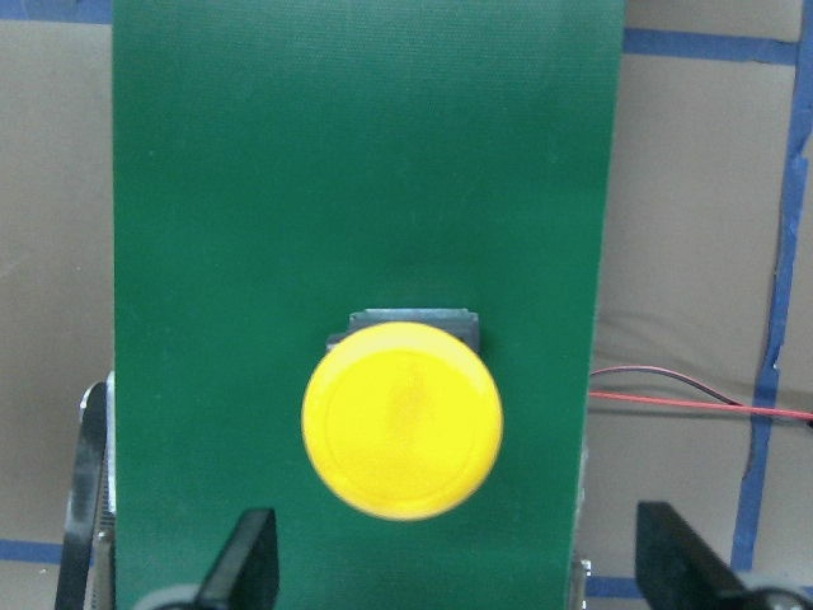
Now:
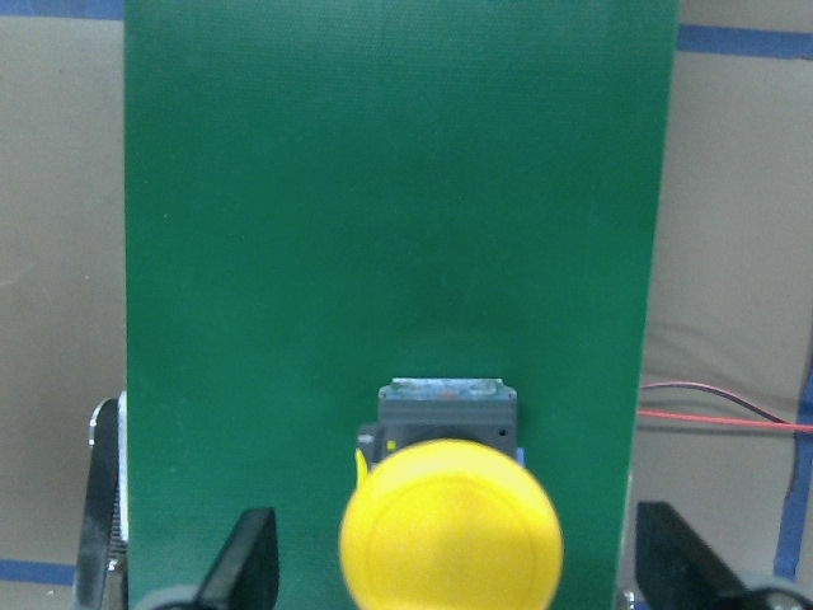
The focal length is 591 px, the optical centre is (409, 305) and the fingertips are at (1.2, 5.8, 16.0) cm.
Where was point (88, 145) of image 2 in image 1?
[80, 142]
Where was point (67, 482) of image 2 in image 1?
[58, 464]
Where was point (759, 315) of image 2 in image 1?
[715, 304]
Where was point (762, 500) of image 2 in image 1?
[721, 479]
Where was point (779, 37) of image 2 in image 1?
[733, 41]
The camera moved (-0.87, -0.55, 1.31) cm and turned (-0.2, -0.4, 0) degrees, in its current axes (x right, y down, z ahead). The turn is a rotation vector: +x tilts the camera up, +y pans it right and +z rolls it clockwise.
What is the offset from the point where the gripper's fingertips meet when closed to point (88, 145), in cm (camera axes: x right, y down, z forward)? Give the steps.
Same point in image 1: (80, 142)
Lens distortion: small
Without the rotation = (80, 142) rotated by (0.2, 0.4, 0) degrees = (85, 140)
Disparity in y = 140 − 145 = -5 px, too small to triangulate
Depth ≈ 23.7 cm
Right of the camera = (x − centre x) × depth ÷ focal length = (88 − 409) × 23.7 ÷ 591 = -12.9 cm
Down from the camera = (y − centre y) × depth ÷ focal length = (145 − 305) × 23.7 ÷ 591 = -6.4 cm
Offset = (right, down, depth) − fingertips = (-12.9, -6.4, 23.7) − (1.2, 5.8, 16.0) = (-14.1, -12.2, 7.7) cm
Is that point where the fingertips would close? no
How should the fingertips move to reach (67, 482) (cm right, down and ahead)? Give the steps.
Same point in image 1: (58, 464)
Lens distortion: small
Without the rotation = (58, 464) rotated by (0.2, 0.4, 0) degrees = (64, 461)
Disparity in y = 461 − 482 = -21 px
Pixels from centre = 461 − 305 = 156 px
Depth = (focal length × move down − pixels from centre × move ahead) ÷ disparity = (591 × (-0.55) − 156 × 1.31) ÷ (-21) = (-325.05 − 204.36) ÷ (-21) = -529.41 ÷ (-21) = 25.2 cm
Right of the camera = (x − centre x) × depth ÷ focal length = (67 − 409) × 25.2 ÷ 591 = -14.6 cm
Down from the camera = (y − centre y) × depth ÷ focal length = (482 − 305) × 25.2 ÷ 591 = 7.5 cm
Offset = (right, down, depth) − fingertips = (-14.6, 7.5, 25.2) − (1.2, 5.8, 16.0) = (-15.8, 1.7, 9.2) cm
Is that point where the fingertips would close? no
